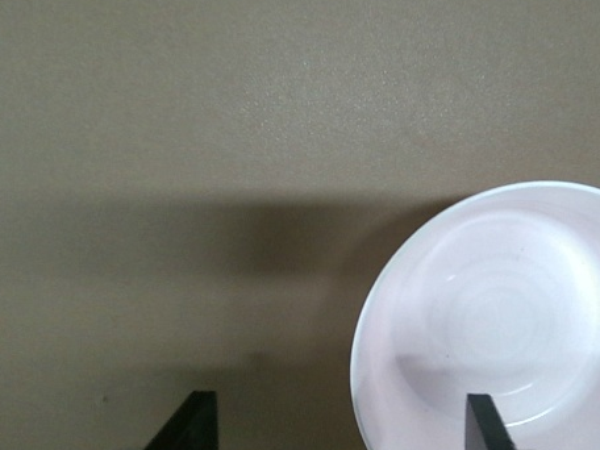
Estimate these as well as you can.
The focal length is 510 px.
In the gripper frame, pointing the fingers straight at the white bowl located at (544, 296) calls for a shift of 0.08 metres right and 0.03 metres up.
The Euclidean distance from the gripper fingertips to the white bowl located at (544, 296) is 0.09 metres.
